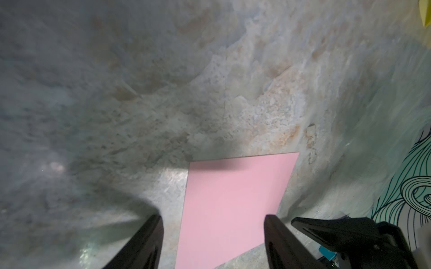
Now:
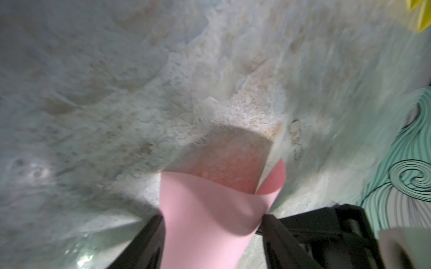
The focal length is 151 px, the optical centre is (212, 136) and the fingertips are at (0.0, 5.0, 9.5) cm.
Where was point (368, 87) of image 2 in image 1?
[382, 98]
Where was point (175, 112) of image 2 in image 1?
[210, 107]
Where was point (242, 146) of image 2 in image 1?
[263, 144]
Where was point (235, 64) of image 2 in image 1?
[264, 68]
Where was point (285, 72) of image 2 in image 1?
[306, 78]
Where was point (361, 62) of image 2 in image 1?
[376, 73]
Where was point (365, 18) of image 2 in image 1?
[381, 32]
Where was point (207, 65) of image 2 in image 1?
[241, 67]
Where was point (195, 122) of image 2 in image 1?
[225, 118]
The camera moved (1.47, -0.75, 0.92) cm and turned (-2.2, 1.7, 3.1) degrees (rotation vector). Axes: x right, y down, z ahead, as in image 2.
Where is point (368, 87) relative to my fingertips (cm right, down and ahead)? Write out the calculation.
Match in image 1: (382, 98)
Lens distortion: small
With the camera's turn undone = (382, 98) rotated by (2.2, -1.7, -3.1) degrees = (372, 84)
Parallax in x = 372 − 368 = 4 px, too small to triangulate
Depth by eye ≈ 20.7 cm
Right of the camera ≈ 21.4 cm
Down from the camera ≈ -6.4 cm
From the fingertips = (right, down, depth) − fingertips = (21.4, -6.4, 20.7) − (0.0, 5.0, 9.5) = (21.4, -11.4, 11.2) cm
Would closing now pinch that exact spot? no
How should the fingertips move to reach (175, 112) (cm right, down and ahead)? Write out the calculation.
Match in image 1: (210, 107)
Lens distortion: small
With the camera's turn undone = (210, 107) rotated by (2.2, -1.7, -3.1) degrees = (204, 101)
Parallax in x = 204 − 175 = 29 px
Pixels from centre = 204 − 212 = -8 px
Depth = (focal length × move right − pixels from centre × move ahead) ÷ parallax = (151 × 1.47 − (-8) × 0.92) ÷ 29 = (221.97 − (-7.36)) ÷ 29 = 229.33 ÷ 29 = 7.9 cm
Right of the camera = (x − centre x) × depth ÷ focal length = (175 − 212) × 7.9 ÷ 151 = -1.9 cm
Down from the camera = (y − centre y) × depth ÷ focal length = (112 − 136) × 7.9 ÷ 151 = -1.3 cm
From the fingertips = (right, down, depth) − fingertips = (-1.9, -1.3, 7.9) − (0.0, 5.0, 9.5) = (-1.9, -6.3, -1.6) cm
Would closing now pinch that exact spot? no
